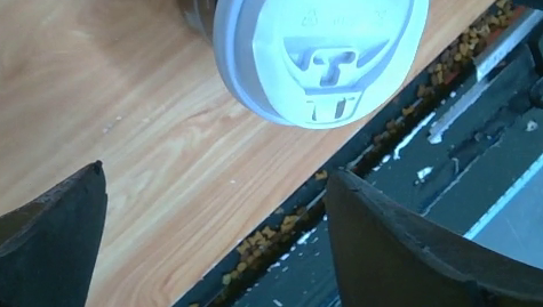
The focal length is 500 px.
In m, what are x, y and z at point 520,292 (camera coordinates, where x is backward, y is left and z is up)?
(-0.065, -0.030, -0.017)

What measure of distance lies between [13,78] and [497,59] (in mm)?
338

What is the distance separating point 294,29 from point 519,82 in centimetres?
29.9

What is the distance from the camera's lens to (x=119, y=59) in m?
0.250

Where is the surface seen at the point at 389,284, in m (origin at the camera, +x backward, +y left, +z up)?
(-0.099, -0.022, -0.025)

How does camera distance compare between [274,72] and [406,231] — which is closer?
[406,231]

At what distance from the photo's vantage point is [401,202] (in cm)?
38.6

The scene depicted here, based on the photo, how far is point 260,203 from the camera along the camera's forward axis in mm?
324

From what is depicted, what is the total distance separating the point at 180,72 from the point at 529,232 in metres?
0.366

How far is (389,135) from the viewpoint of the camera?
1.217 feet

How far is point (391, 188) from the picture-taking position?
0.377 meters

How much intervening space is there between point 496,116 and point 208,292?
26.0 cm

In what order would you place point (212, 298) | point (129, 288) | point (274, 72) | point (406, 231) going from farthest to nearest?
point (212, 298)
point (129, 288)
point (274, 72)
point (406, 231)

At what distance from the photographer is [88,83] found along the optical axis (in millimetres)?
247

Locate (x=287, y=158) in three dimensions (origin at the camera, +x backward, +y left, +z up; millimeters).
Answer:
(-322, -9, -3)

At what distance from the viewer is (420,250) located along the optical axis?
9.1 cm

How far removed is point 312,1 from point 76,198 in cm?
10.5

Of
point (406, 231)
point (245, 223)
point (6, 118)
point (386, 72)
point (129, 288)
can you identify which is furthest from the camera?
point (245, 223)

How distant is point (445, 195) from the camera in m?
0.402

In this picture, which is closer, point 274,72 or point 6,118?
point 274,72

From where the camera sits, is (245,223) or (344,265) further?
(245,223)

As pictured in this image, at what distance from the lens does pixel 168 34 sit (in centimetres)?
25.8

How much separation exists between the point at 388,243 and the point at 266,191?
22.6 centimetres
